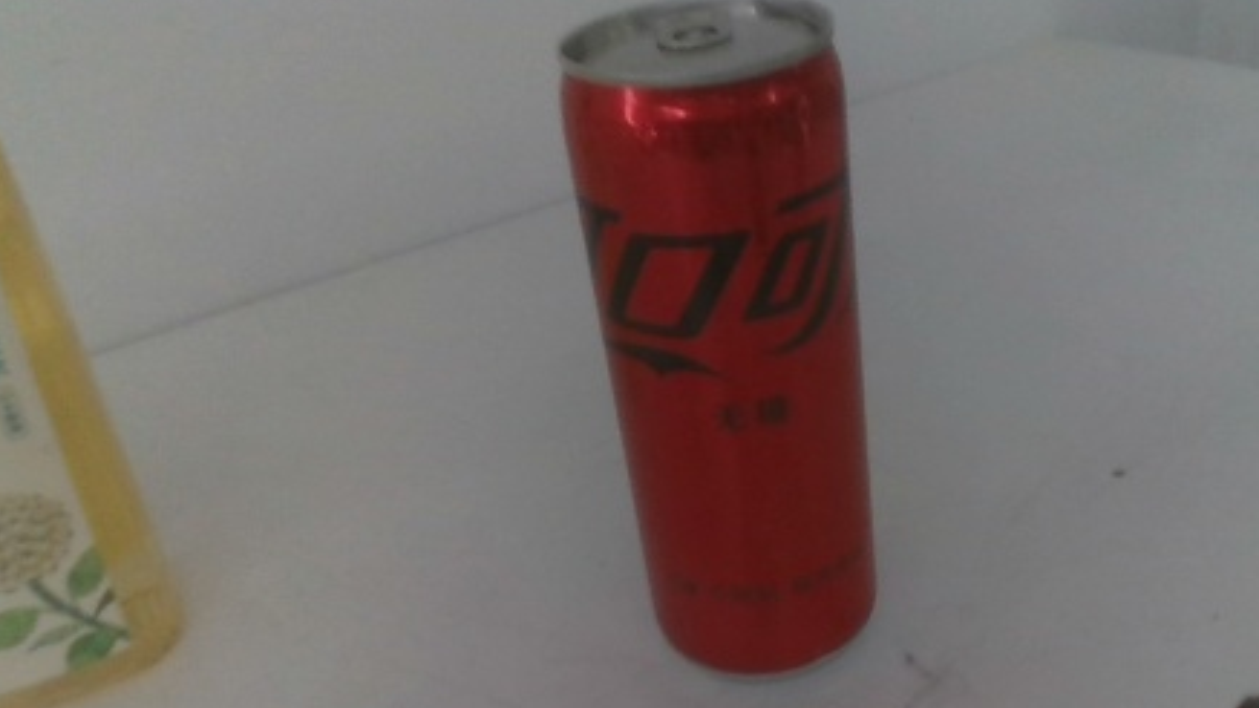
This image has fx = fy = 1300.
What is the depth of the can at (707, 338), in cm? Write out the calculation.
True size ≈ 5.3 cm
Opposite edges: (606, 351), (858, 320)
Apparent size = √((858 - 606)² + (351 - 320)²) = 254 px
Distance = focal length × true size / apparent size = 1300 × 5.3 / 254 = 27.1 cm
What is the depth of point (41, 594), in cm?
31.9
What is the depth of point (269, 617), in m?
0.357
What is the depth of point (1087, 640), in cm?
31.9
